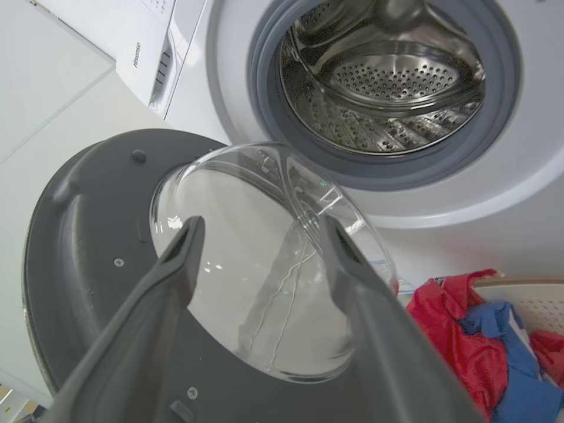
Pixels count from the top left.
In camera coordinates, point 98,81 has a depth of 104.2 cm.
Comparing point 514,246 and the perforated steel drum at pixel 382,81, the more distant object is the perforated steel drum at pixel 382,81.
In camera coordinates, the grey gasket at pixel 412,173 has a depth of 47.6 cm.
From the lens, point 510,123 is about 35.7 cm away.
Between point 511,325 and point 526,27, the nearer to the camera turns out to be point 526,27.
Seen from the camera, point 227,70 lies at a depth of 44.4 cm.
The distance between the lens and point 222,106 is 49.9 cm.
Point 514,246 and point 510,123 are 22.6 cm apart.
